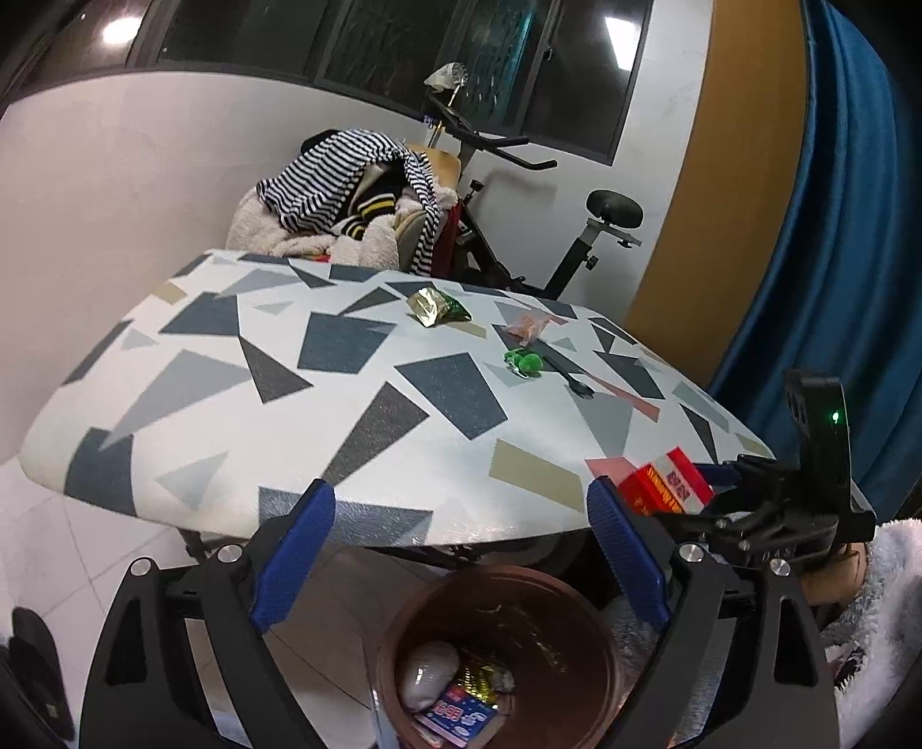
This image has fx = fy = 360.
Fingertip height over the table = 9.8 centimeters.
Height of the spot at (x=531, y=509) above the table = 0.0 centimeters.
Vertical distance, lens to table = 19.4 centimeters.
